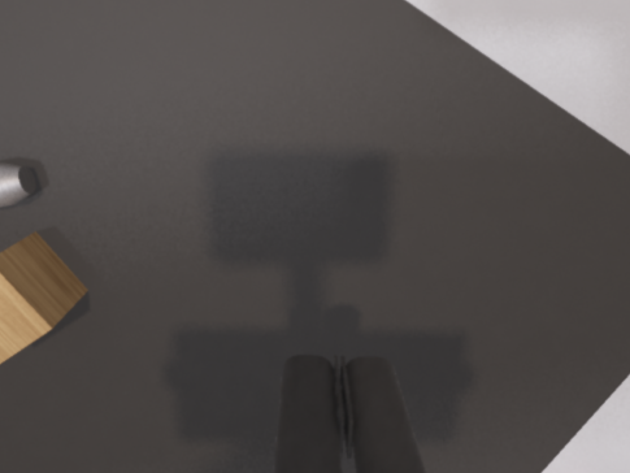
Looking at this photo, what's the depth of the point at <186, 368>? Use centimetres. Number only.
20.1

Depth difference? the point at <576, 146> vs. the cube at <7, 302>. Use centimetres. Number only.
2.7

How far is it from the cube at <7, 302> over to the point at <144, 290>? Use centimetres. Number only.
4.9

How far off is the point at <144, 290> from whoever took this picture? Use centimetres. Number only.
18.9

I'd like the distance from the camera to the point at <461, 131>. Use centimetres. Number only.
17.6

Tell me the distance from the viewpoint to the point at <382, 137>. Use centimetres. Number only.
17.5

Is the point at <50, 274> more than 40 centimeters from where the picture was taken?
no

